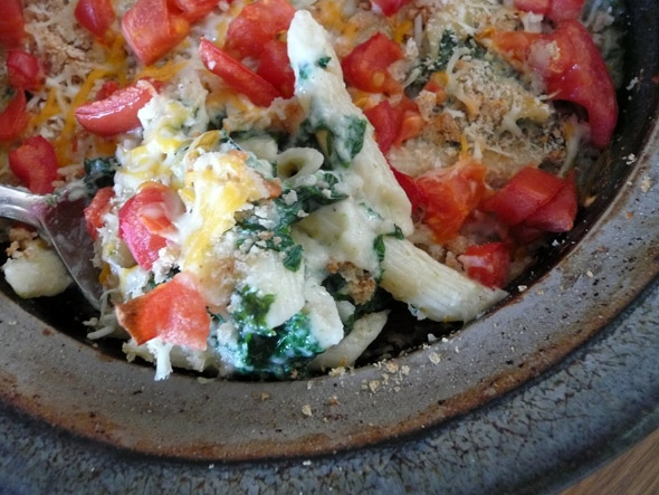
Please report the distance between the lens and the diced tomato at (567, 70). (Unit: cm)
26.0 centimetres
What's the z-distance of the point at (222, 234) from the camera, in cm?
21.7 centimetres
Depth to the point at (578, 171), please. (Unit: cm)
26.3 centimetres
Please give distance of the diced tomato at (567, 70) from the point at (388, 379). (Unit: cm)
9.2 centimetres
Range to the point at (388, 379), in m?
0.224 metres
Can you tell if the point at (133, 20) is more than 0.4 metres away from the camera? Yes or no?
no
